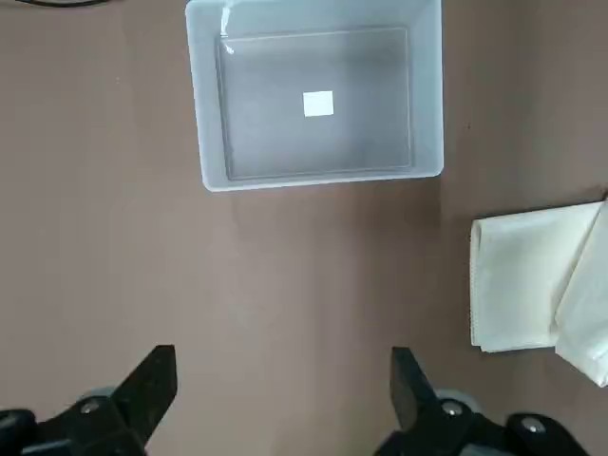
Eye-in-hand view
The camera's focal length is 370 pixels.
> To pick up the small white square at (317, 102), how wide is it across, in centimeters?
About 4.6 centimeters
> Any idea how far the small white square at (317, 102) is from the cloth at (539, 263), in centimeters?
About 44.2 centimeters
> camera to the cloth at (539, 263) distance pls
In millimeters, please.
About 594 millimeters
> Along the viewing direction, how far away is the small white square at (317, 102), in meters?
About 0.575 meters
